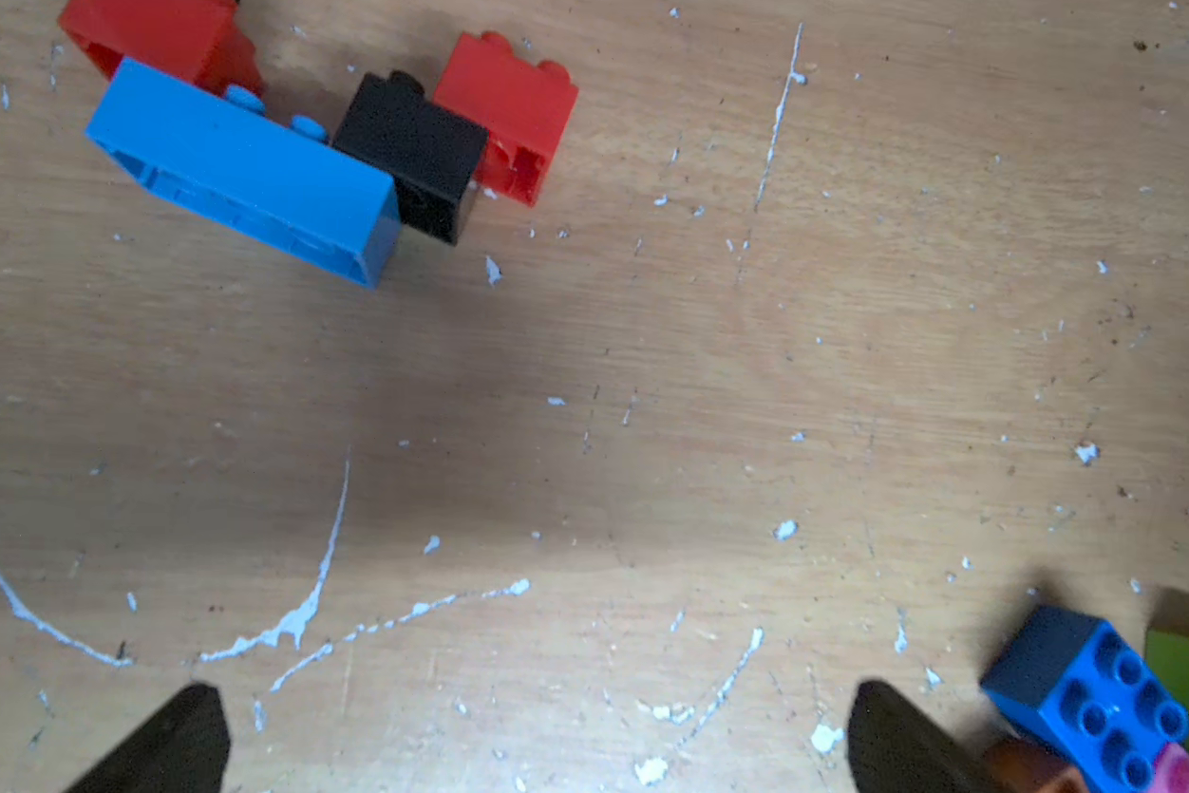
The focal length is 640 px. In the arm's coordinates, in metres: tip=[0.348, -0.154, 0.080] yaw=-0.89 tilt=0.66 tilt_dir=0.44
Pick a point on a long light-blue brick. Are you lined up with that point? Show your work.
Long light-blue brick: at (246, 170)
Spot straight below the gripper: (471, 607)
Gap right in the picture ≈ -0.053 m
Gap up in the picture ≈ 0.095 m
Picture right, in the arm's axes = (cos(yaw), sin(yaw)) = (cos(-0.89), sin(-0.89)) = (0.629, -0.777)
Picture up, in the arm's axes = (-sin(yaw), cos(yaw)) = (0.777, 0.629)
Move = gap right · picture right + gap up · picture up = -0.053 · (0.629, -0.777) + 0.095 · (0.777, 0.629) = (0.040, 0.101) m
Goal = tip + move = (0.348, -0.154) + (0.040, 0.101) = (0.388, -0.053) m
Length of the move = √(0.040² + 0.101²) = 0.109 m
Lined up (within 0.02 m)? 0.109 ≥ 0.02, so no
